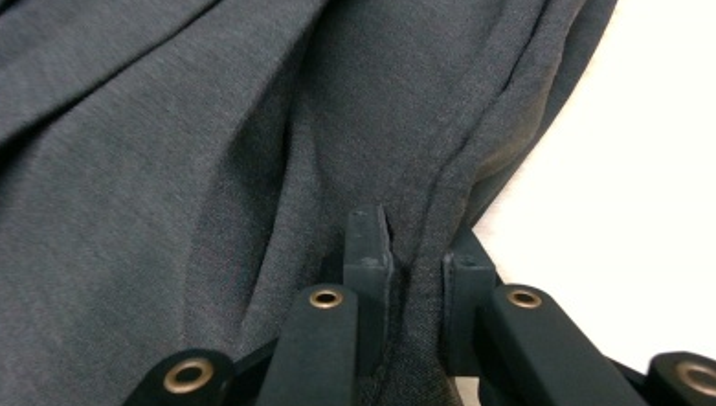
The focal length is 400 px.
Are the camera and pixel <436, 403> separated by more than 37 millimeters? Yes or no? yes
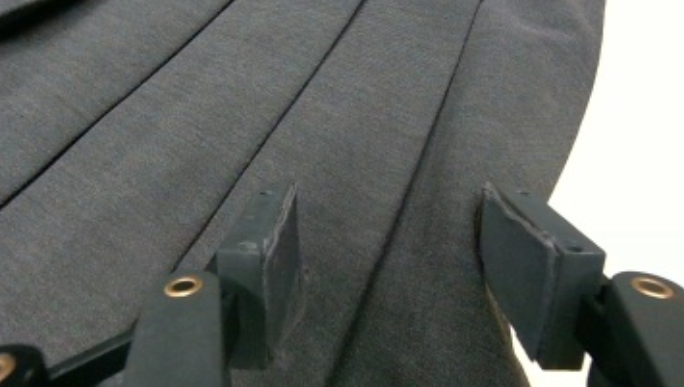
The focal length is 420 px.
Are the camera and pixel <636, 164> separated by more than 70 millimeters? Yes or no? yes
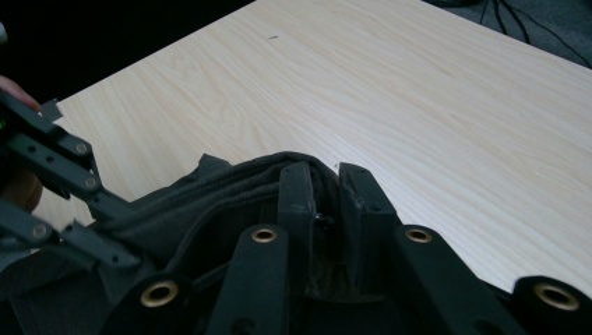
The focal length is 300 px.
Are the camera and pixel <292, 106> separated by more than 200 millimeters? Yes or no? yes
